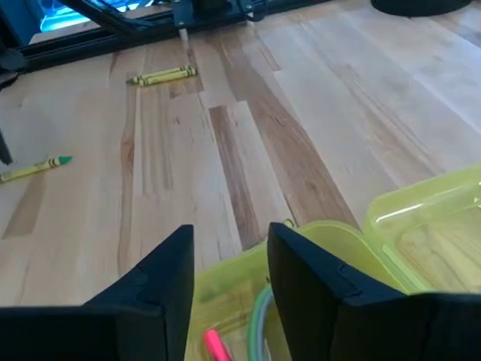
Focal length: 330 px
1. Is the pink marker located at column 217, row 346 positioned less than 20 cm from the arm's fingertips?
Yes
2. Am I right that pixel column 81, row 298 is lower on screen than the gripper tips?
Yes
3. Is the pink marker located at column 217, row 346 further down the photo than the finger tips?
Yes
